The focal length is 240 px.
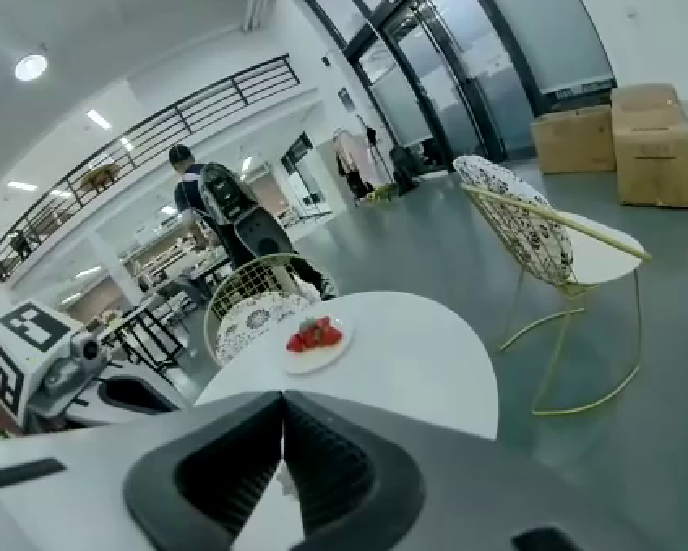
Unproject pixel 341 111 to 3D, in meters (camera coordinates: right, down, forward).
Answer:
(0.069, -3.103, 4.183)

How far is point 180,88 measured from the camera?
3197 millimetres

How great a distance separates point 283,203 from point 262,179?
744 millimetres

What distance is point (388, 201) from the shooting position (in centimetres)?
405.0

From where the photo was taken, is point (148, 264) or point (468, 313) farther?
point (148, 264)

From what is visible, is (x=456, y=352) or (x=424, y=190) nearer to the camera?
(x=456, y=352)

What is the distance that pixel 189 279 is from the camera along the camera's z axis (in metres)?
1.915

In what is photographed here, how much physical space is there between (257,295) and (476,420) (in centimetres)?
93.3

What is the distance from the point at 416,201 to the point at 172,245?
4188mm

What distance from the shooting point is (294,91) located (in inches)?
163.53

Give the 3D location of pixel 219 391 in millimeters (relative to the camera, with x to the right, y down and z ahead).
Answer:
(-232, 230, 407)

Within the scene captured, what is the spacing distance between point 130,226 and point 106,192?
0.787 meters

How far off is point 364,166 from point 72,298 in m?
6.023

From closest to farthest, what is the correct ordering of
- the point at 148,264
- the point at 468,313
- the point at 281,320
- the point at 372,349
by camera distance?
1. the point at 372,349
2. the point at 281,320
3. the point at 468,313
4. the point at 148,264

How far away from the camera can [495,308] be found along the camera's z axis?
1239 mm

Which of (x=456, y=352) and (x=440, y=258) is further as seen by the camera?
(x=440, y=258)

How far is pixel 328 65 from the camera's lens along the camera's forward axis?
3.633m

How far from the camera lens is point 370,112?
3901 millimetres

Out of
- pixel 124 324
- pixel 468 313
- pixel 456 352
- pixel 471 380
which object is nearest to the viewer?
pixel 471 380

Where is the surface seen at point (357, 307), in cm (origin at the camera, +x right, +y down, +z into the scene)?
(2.8, 6.1, 48.1)

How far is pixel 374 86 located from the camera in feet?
12.177

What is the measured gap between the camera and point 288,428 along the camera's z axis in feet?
0.305

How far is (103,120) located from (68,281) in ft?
10.256
